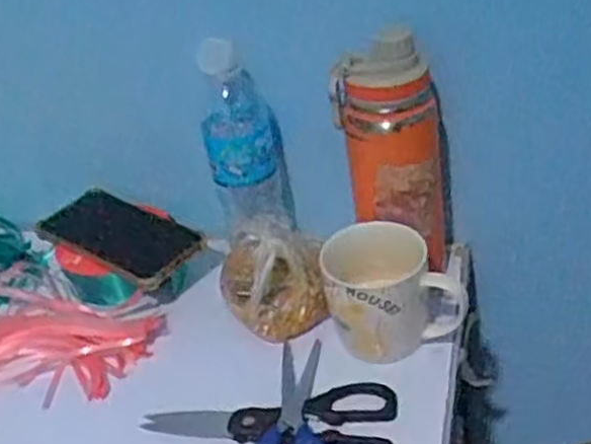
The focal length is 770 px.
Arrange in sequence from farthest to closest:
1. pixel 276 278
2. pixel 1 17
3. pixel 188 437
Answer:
pixel 1 17 → pixel 276 278 → pixel 188 437

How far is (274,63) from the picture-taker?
67.4 centimetres

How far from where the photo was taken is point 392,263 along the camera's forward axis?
2.219 feet

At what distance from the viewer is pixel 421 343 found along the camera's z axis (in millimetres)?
632

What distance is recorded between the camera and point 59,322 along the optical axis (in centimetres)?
70.7

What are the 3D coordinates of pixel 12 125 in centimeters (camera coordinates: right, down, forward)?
(-30.9, -10.6, 85.8)

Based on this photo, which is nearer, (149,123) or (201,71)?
(201,71)

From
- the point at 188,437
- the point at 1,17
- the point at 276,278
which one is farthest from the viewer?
the point at 1,17

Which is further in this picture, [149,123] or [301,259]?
[149,123]

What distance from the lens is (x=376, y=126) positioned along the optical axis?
610mm

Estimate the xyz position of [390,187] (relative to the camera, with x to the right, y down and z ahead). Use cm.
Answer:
(7.8, -2.9, 63.1)

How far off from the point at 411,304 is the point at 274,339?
137 millimetres

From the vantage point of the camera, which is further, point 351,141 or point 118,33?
point 118,33

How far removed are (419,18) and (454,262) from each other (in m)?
0.282

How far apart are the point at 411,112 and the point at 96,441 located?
0.356 meters

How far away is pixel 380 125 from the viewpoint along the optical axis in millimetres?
609

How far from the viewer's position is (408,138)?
0.620 meters

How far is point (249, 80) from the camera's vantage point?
709mm

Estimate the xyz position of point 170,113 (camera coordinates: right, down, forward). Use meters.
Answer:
(-0.126, -0.110, 0.784)

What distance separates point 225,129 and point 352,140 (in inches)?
6.18

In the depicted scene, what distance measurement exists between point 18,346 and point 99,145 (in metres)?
0.252

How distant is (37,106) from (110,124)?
78mm

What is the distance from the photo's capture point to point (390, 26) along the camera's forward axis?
566mm
